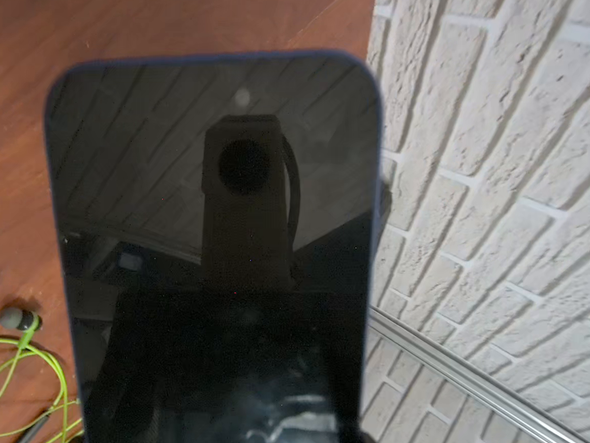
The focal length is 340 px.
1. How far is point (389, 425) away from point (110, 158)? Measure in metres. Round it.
0.79 metres
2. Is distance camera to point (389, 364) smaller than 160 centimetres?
yes
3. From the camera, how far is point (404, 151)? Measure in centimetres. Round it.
52 centimetres
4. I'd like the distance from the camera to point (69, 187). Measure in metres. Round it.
0.06 metres
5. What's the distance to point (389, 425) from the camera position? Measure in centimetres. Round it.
70 centimetres
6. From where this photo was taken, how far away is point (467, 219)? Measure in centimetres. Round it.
54 centimetres
